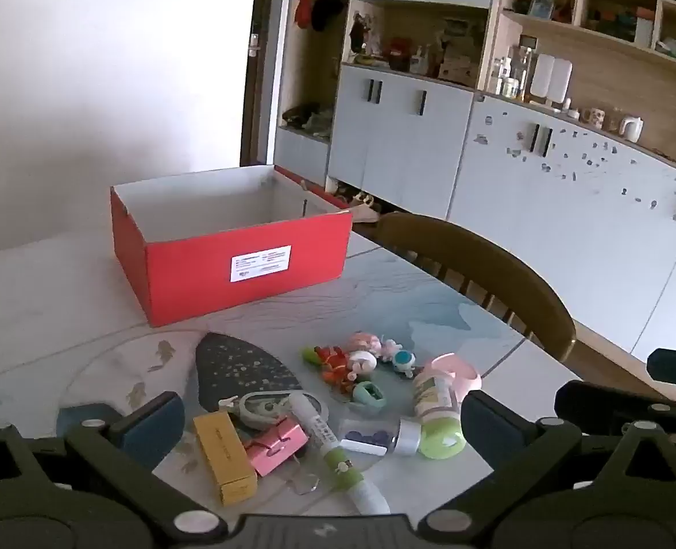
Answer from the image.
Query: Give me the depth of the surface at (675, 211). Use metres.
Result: 1.415
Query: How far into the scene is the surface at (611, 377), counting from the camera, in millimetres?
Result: 1727
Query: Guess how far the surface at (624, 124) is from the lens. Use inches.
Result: 65.8
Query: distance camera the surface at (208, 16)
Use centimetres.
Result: 117.4
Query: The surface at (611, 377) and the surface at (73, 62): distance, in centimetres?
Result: 247.5
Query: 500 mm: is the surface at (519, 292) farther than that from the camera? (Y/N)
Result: Y.
